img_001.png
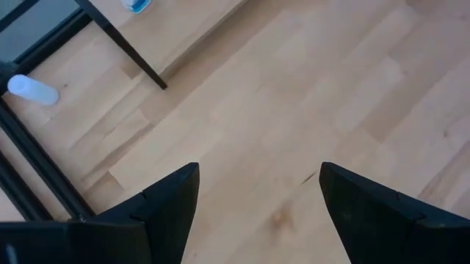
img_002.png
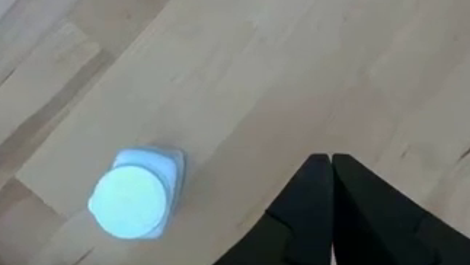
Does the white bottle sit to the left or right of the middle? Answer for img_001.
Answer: left
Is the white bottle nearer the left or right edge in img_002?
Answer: left
